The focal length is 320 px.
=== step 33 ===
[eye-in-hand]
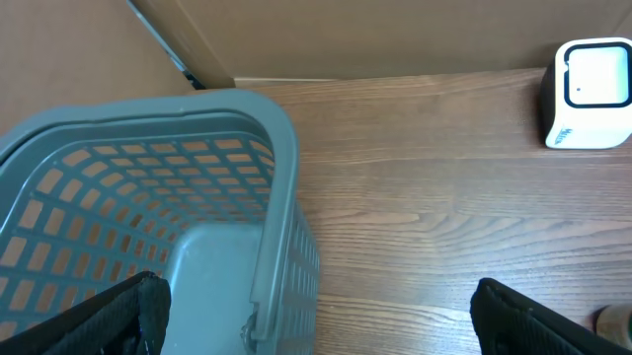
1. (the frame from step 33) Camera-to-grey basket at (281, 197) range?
203 mm
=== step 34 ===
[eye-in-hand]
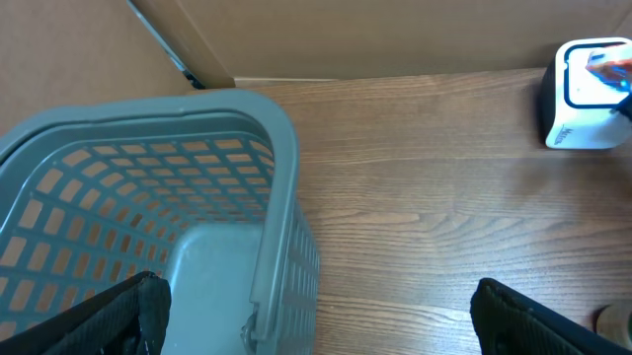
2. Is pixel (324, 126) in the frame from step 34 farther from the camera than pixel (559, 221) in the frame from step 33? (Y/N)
Y
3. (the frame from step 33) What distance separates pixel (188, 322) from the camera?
455 mm
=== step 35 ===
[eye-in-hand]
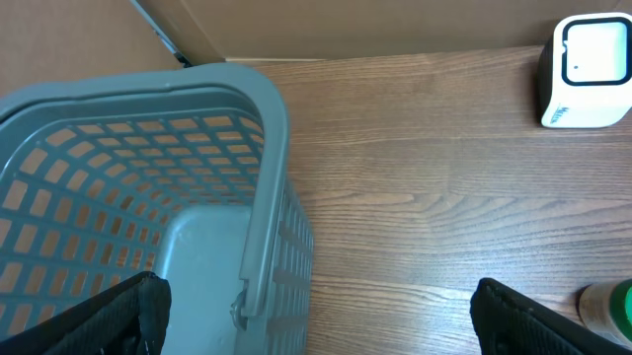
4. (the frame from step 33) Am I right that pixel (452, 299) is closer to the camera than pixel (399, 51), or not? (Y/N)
Y
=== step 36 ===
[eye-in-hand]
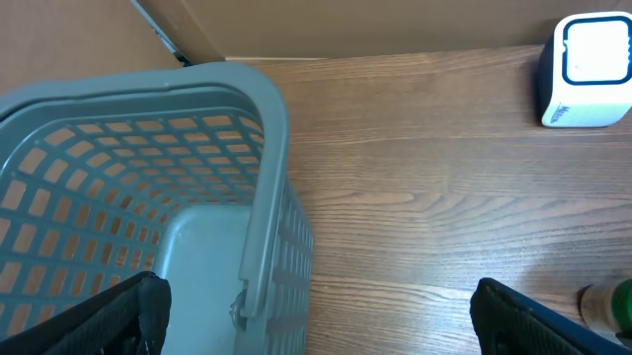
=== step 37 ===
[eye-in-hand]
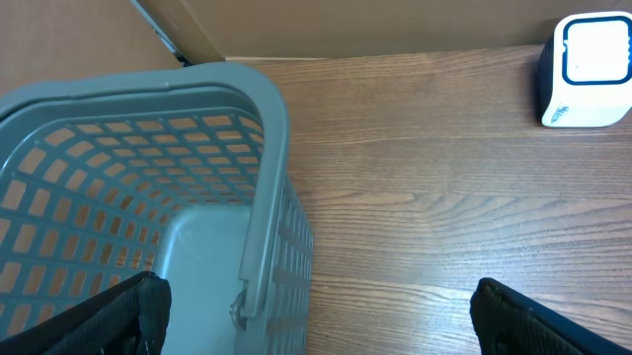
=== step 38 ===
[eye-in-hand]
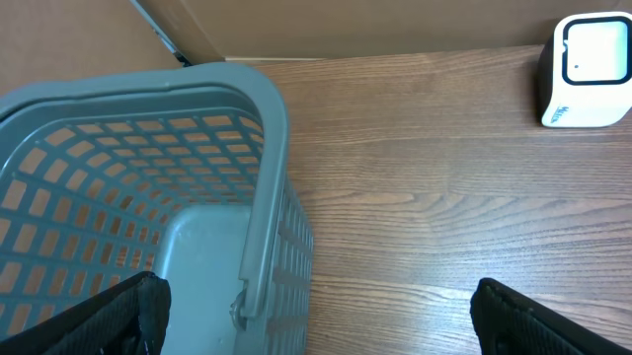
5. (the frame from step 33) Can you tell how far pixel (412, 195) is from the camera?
472 mm
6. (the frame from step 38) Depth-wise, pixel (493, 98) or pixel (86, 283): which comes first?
Pixel (86, 283)
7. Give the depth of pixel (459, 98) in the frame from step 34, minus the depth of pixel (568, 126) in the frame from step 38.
84 mm
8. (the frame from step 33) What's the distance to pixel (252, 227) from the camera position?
479 mm
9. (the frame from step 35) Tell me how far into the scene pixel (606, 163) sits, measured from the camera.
413 mm
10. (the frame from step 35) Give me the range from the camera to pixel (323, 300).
429 mm
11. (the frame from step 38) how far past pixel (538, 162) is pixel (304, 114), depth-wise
118 mm
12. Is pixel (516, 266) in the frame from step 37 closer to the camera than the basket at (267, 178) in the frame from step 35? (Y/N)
N
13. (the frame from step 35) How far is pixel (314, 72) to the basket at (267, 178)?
432 mm
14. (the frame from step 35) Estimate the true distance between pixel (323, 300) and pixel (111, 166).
312 mm
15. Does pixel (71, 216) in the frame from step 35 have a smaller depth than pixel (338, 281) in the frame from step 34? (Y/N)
Y
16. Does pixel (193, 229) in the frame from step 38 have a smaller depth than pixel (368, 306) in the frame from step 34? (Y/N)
N
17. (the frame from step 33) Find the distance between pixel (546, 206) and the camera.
422 mm
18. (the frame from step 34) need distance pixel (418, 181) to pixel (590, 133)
223 mm
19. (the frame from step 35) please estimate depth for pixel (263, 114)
215 mm
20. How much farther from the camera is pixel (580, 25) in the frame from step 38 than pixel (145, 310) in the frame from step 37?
310 mm
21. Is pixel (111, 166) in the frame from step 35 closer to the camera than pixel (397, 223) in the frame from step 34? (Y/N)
Y
